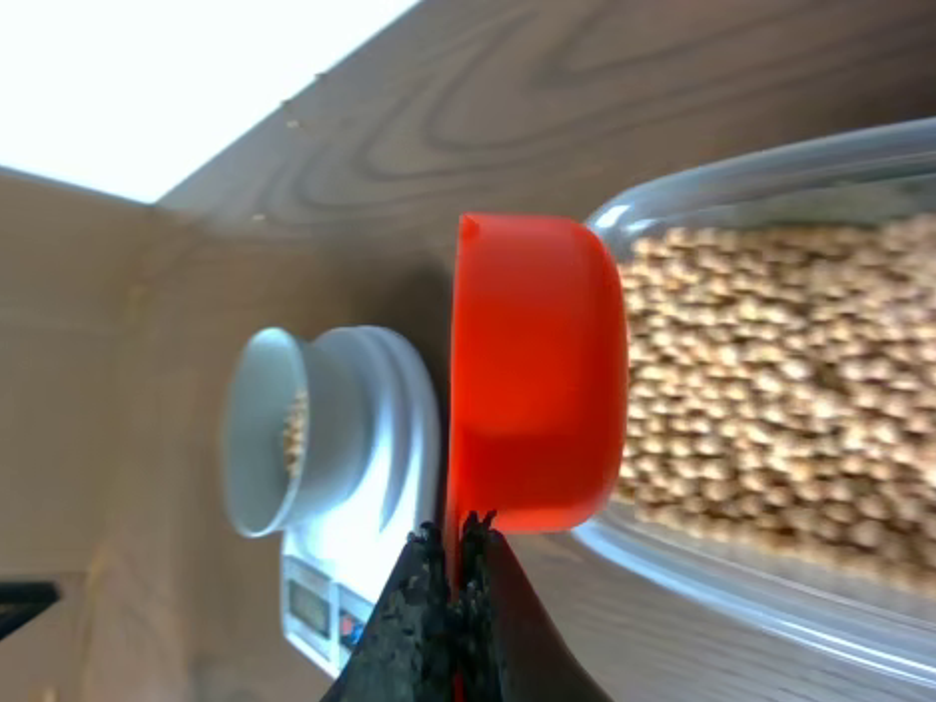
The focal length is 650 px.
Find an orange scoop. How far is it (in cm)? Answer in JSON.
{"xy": [537, 310], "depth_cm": 10.3}
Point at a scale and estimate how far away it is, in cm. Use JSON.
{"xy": [344, 547], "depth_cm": 38.7}
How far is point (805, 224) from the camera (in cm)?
17.9
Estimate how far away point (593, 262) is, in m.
0.109
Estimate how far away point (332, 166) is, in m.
0.540
